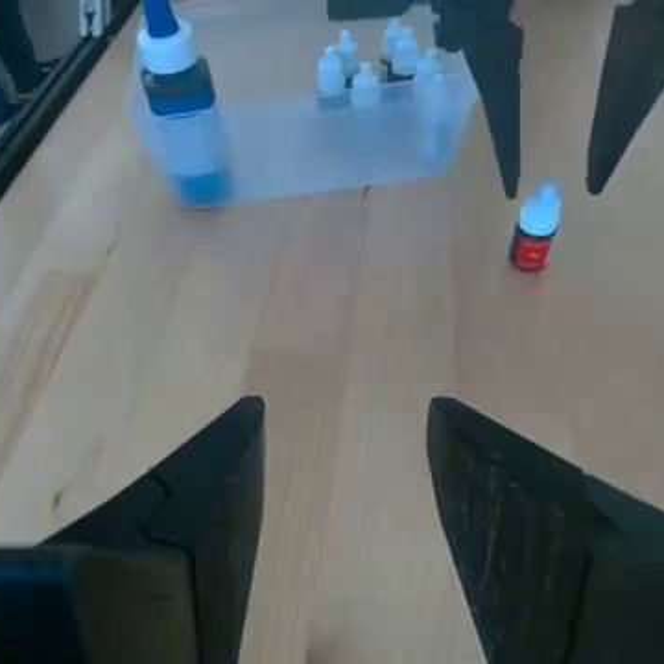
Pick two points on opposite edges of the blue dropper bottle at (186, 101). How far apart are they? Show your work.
True size: about 3.2 cm
Edges: (152, 110), (214, 94)
Size in pixels = sqrt((214 - 152)^2 + (110 - 94)^2) = 64 px
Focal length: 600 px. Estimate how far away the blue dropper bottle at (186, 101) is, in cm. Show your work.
Distance from the camera = focal length * true size / size in pixels = 600 * 3.2 / 64 = 30.0 cm
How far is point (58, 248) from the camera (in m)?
0.344
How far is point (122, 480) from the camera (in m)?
0.249
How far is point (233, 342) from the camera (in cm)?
28.8
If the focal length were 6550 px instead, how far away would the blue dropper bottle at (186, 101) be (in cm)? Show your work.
Distance from the camera = focal length * true size / size in pixels = 6550 * 3.2 / 64 = 327.5 cm
